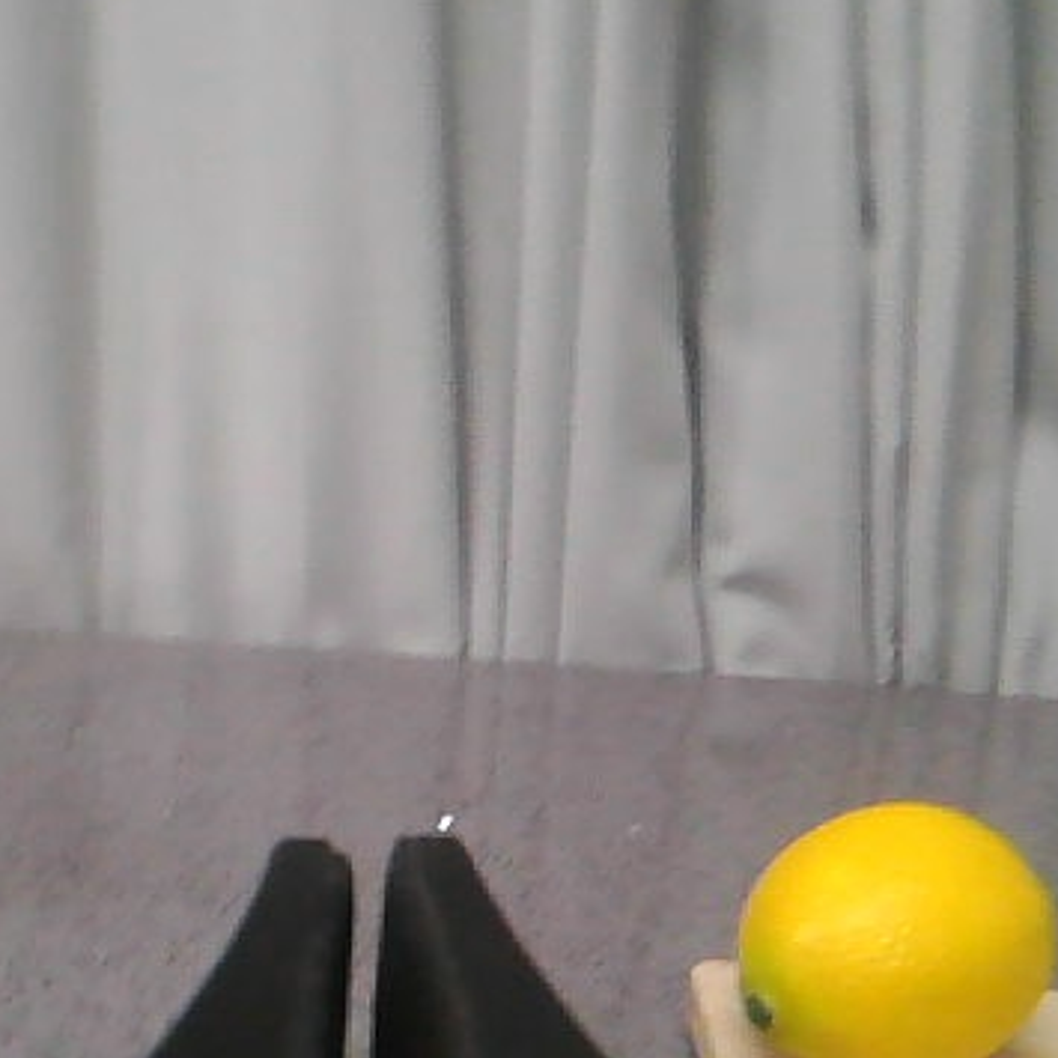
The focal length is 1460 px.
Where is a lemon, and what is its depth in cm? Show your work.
Pixel: (901, 928)
Edges: (740, 943), (1056, 943)
Size in pixels = 1056 − 740 = 316 px
Real size ≈ 7.8 cm
Depth = focal length × real size / size in pixels = 1460 × 7.8 / 316 = 36.0 cm
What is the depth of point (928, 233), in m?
0.687
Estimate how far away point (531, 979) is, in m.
0.089
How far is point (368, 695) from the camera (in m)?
0.697
